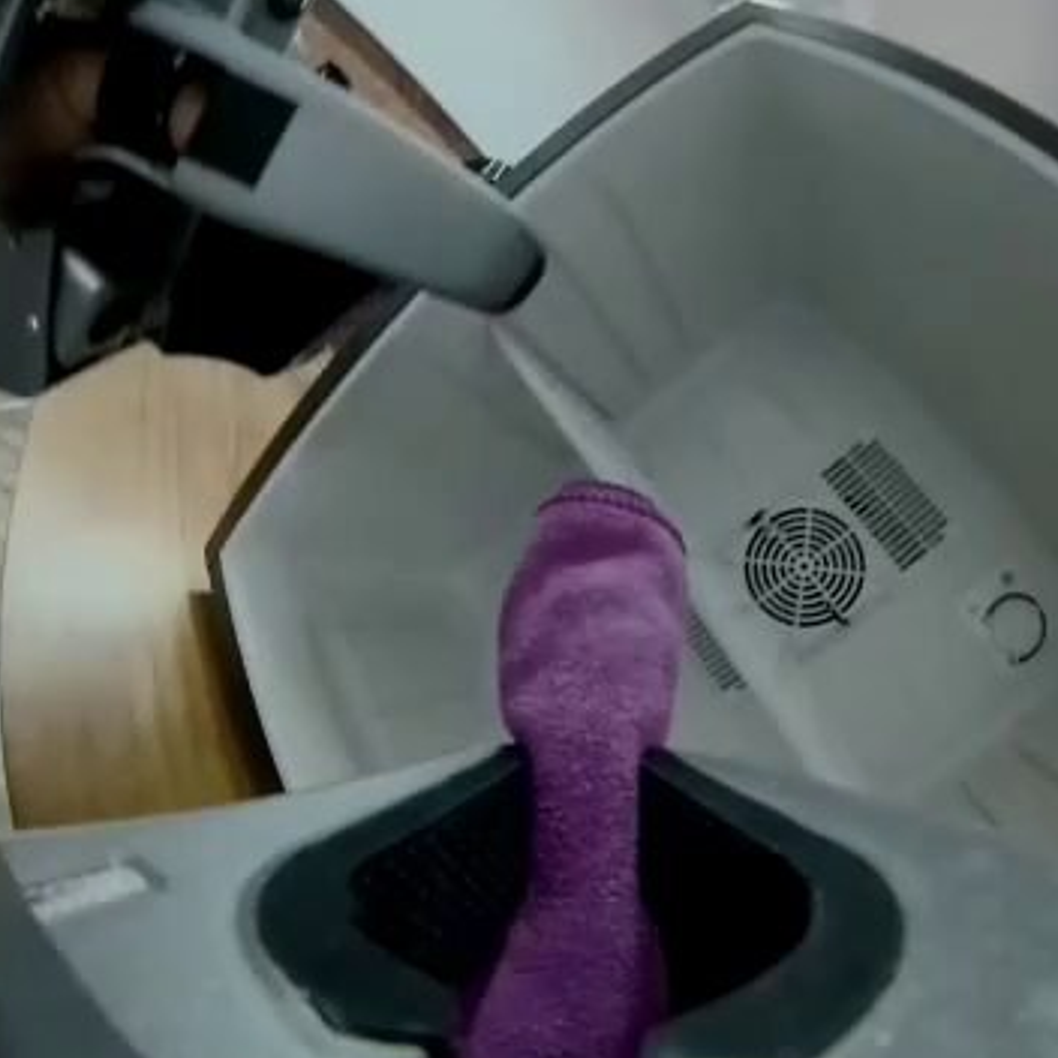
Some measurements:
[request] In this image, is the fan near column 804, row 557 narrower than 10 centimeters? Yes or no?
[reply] yes
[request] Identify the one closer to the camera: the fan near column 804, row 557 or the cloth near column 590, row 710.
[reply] the cloth
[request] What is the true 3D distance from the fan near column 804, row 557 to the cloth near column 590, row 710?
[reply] 23.3 centimeters
